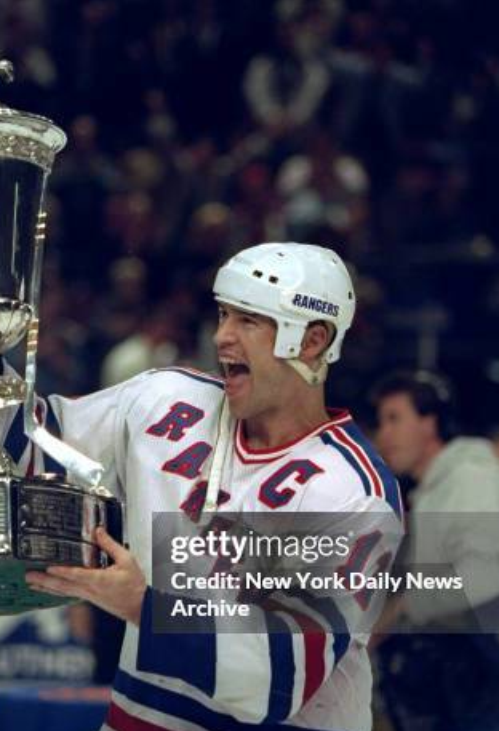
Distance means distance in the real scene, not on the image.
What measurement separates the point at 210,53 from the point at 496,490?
4.60 meters

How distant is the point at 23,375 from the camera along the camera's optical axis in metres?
6.21

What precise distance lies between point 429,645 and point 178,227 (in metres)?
6.34

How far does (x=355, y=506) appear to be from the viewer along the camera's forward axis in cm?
585

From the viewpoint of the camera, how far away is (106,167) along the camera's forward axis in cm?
1520

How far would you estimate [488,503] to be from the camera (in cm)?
905

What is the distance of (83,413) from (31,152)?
2.27ft

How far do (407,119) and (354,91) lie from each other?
0.26m

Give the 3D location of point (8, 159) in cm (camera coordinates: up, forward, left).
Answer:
(33, 576, 39)

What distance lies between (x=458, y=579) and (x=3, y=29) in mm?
3477

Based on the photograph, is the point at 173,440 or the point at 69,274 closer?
the point at 173,440

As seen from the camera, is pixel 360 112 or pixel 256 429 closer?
pixel 256 429

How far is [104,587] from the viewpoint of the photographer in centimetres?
538

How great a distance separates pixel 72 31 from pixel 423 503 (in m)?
3.51

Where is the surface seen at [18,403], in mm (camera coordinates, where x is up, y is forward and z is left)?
(-66, 6101, 397)

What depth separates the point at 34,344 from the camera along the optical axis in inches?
231

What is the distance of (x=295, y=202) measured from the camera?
15.5 metres

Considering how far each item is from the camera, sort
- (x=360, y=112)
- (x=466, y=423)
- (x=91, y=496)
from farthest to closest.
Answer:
(x=360, y=112) > (x=466, y=423) > (x=91, y=496)

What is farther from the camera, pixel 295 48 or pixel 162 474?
pixel 295 48

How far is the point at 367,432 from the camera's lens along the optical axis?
10796 mm

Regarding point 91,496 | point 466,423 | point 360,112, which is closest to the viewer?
point 91,496

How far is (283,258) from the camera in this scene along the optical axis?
6085 millimetres

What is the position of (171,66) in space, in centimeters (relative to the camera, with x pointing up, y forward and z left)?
(111, 1324, 29)
